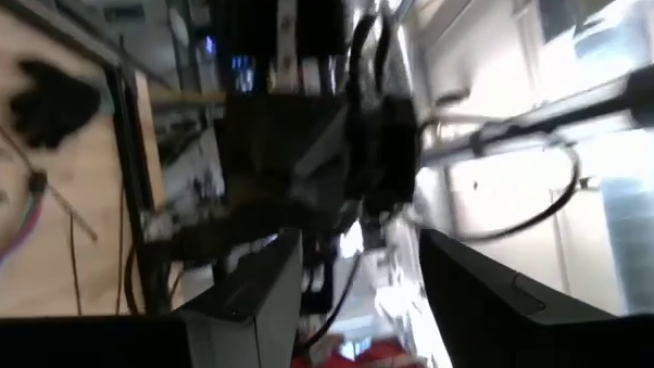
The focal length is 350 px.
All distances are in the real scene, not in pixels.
Say how far the point at (128, 23) is from the point at (187, 125).
The distance is about 4.2ft.

Estimate depth: the point at (599, 24).
Roughly 5.3ft from the viewpoint.

If you measured from the camera, would the point at (556, 112) or the point at (517, 59) be closer?
Looks like the point at (556, 112).

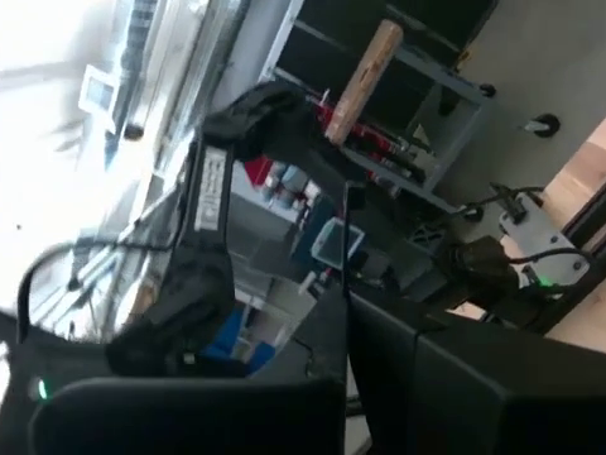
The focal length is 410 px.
Say how far the point at (178, 111) is from the point at (301, 273).
The distance is about 8.8ft.

Estimate depth: the point at (119, 195).
Roughly 13.8ft from the viewpoint.

If you measured from the camera, would the point at (349, 32) or the point at (301, 273) be closer?
Looks like the point at (301, 273).

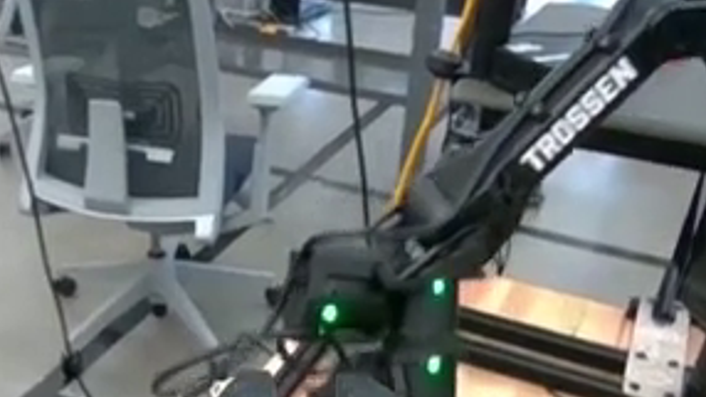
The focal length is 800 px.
Say how far the point at (470, 356) is from the point at (230, 126).
The distance is about 4.7ft.

Estimate depth: the point at (440, 346).
Roughly 2.0ft from the viewpoint.

If you measured from the camera, would the point at (28, 299) or the point at (159, 104) be closer?
Looks like the point at (159, 104).

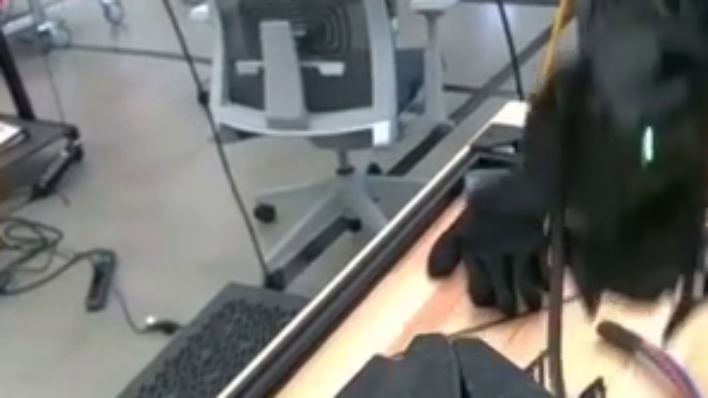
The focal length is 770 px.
Say how far the point at (191, 227) is from the point at (272, 377).
The distance is about 7.1ft.

Estimate depth: the point at (60, 311).
Roughly 7.8ft from the viewpoint.

If you measured from the camera, would the point at (199, 353) or the point at (272, 377) be closer?
Looks like the point at (272, 377).

